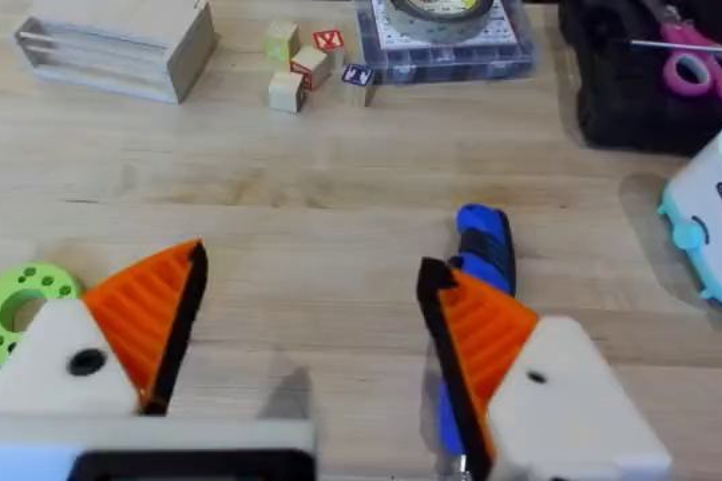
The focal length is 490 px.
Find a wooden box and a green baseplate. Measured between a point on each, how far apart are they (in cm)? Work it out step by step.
Wooden box: at (130, 47), depth ~ 52.0 cm
Green baseplate: at (35, 281), depth ~ 40.6 cm
Gap across the image ~ 24.1 cm
Depth gap = 52.0 - 40.6 = 11.4 cm
Total distance = sqrt(gap across the image**2 + depth gap**2) = sqrt(24.1**2 + 11.4**2) = 26.7 cm
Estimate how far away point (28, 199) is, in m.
0.470
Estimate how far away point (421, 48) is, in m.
0.519
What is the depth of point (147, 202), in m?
0.467
